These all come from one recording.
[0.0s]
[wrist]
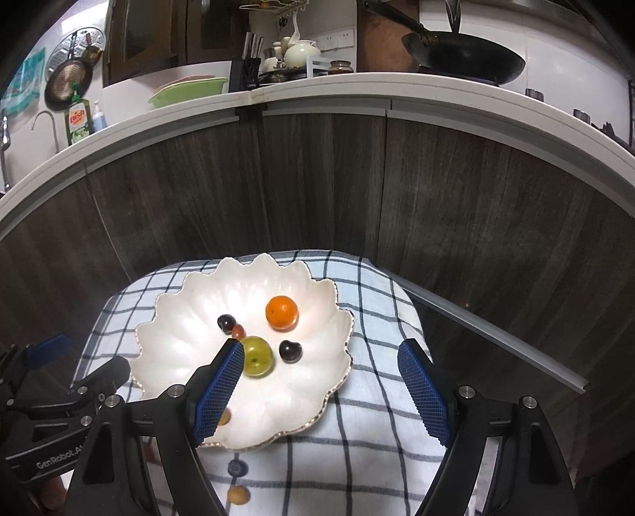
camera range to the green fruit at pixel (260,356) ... 0.260 m
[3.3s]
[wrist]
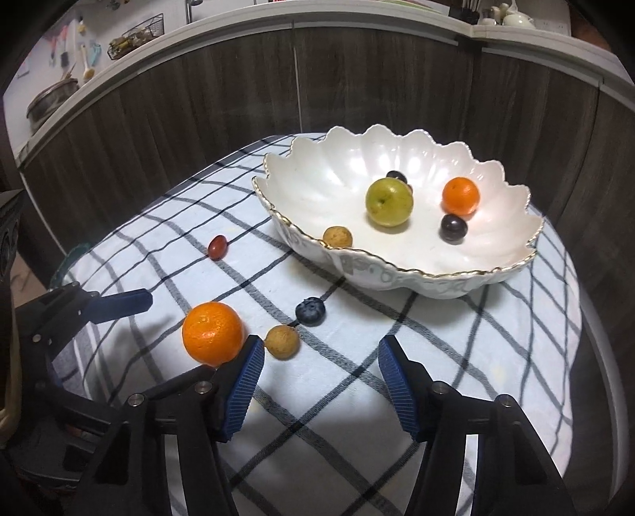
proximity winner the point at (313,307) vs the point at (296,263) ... the point at (313,307)
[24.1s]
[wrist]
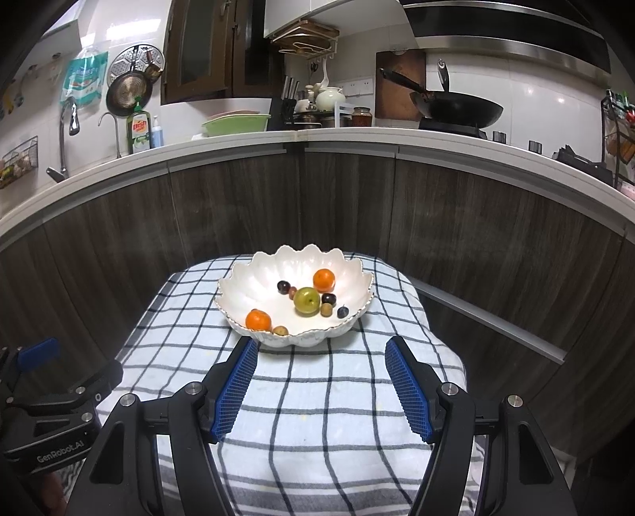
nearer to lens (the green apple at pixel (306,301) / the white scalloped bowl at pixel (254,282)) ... the green apple
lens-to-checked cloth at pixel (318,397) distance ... 0.299 m
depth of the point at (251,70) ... 0.999 m
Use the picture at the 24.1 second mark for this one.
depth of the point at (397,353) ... 0.101 m
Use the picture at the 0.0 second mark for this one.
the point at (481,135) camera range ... 0.245 m
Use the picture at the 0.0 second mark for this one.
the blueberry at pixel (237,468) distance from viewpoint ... 0.182 m
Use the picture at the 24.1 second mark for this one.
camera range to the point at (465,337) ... 0.561 m
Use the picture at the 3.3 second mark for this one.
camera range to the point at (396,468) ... 0.104 m
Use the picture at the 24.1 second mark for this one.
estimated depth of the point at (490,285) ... 0.473 m
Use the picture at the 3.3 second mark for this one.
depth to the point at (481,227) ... 0.224 m
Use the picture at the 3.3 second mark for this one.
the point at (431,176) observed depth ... 0.287 m
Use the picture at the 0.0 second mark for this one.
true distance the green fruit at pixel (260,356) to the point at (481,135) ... 0.407 m
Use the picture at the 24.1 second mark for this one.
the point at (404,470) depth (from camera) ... 0.188 m
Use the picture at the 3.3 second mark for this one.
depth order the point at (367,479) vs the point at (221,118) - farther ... the point at (221,118)
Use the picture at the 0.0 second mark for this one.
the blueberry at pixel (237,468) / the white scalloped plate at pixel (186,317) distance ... 0.230 m
